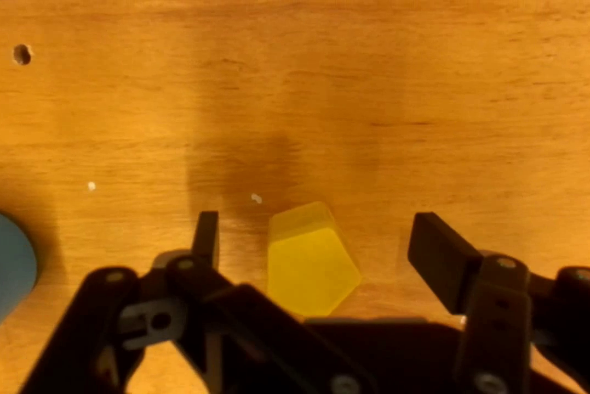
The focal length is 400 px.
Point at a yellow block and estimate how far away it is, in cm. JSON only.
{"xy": [311, 270], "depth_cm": 14.2}
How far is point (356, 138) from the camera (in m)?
0.176
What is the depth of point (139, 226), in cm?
19.6
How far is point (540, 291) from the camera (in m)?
0.115
